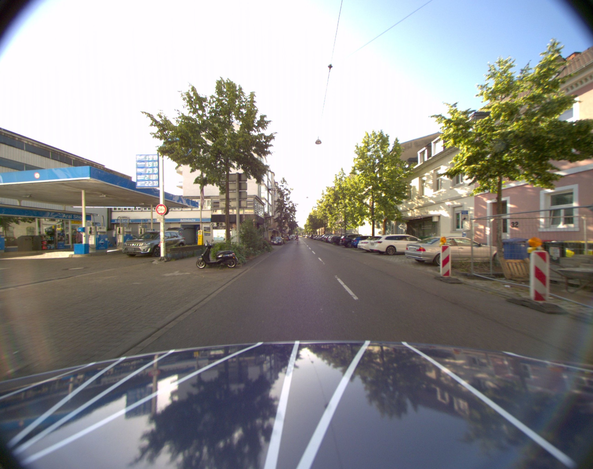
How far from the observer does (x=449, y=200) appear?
1700cm

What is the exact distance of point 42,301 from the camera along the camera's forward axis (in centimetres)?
526

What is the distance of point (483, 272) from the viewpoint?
768 centimetres

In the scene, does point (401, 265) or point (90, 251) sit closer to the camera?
point (401, 265)

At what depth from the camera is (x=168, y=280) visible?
7.69 meters

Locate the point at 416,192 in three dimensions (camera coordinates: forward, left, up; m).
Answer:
(21.78, -12.48, 4.60)

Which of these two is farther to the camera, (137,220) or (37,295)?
(137,220)

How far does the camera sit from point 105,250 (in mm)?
13806

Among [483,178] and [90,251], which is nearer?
[483,178]

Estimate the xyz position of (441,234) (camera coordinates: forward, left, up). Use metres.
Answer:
(18.06, -12.49, 0.22)

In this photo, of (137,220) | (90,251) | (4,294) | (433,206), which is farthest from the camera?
(137,220)

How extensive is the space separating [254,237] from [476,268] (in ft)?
40.2

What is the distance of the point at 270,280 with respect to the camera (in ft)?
25.4

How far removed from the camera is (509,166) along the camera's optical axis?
7036mm

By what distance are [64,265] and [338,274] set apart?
43.4ft

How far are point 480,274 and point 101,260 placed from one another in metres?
18.1

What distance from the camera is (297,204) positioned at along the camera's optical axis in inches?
1732

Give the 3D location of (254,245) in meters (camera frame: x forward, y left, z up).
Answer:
(14.88, 3.05, -0.60)

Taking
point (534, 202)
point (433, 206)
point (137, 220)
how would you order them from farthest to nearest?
point (137, 220), point (433, 206), point (534, 202)

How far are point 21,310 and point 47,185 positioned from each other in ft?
34.7

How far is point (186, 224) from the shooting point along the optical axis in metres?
31.1

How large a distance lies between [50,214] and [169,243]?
38.7 feet

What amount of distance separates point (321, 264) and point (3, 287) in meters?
11.6
